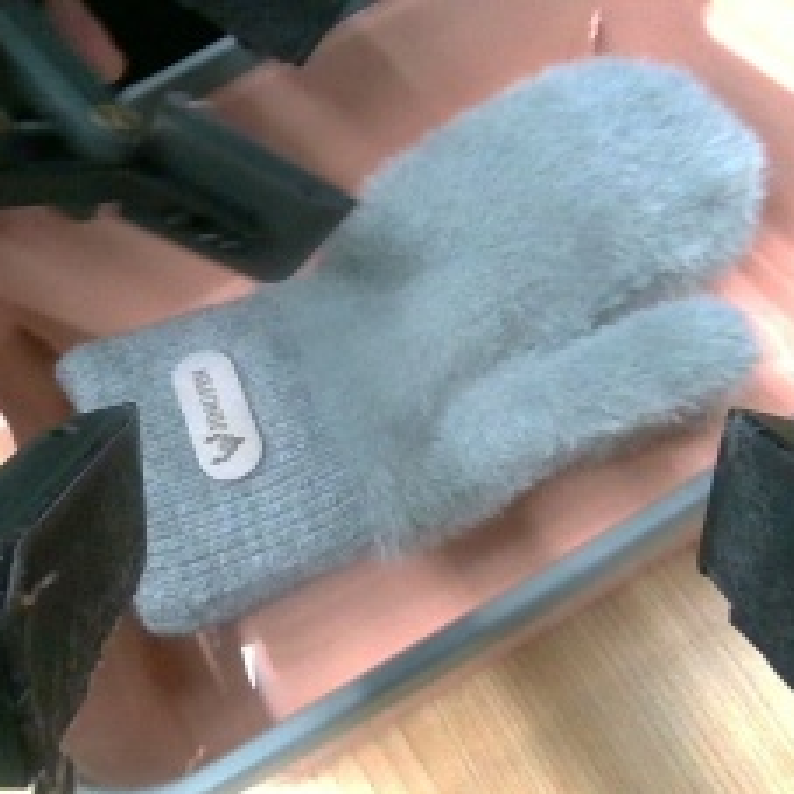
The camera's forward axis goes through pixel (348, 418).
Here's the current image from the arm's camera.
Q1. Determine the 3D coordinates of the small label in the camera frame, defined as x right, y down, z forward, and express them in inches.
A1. (-1.4, -0.4, 7.7)

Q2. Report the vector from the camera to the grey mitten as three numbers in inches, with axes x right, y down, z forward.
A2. (1.5, -0.8, 7.8)

